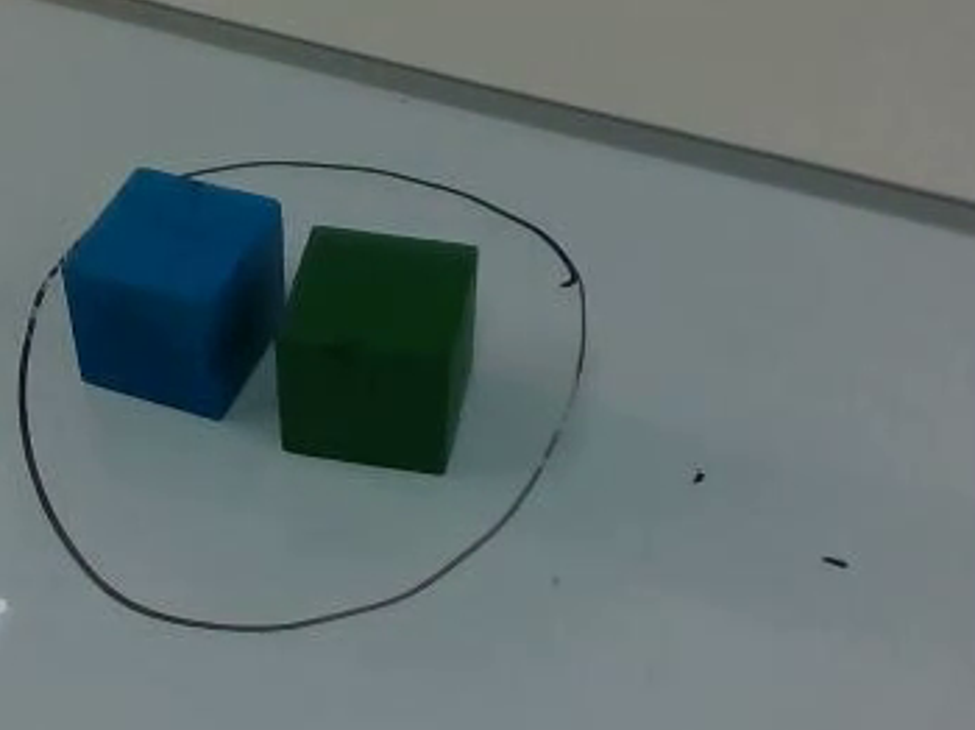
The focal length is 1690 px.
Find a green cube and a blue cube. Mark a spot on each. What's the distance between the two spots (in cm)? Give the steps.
Green cube: pixel (377, 346), depth ≈ 46.8 cm
Blue cube: pixel (171, 293), depth ≈ 48.7 cm
Gap across the image ≈ 6.0 cm
Depth gap = 48.7 − 46.8 = 1.9 cm
Distance = √(gap across the image² + depth gap²) = √(6.0² + 1.9²) = 6.3 cm
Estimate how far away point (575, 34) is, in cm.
65.5
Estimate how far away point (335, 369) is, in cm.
47.8
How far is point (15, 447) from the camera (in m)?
0.52
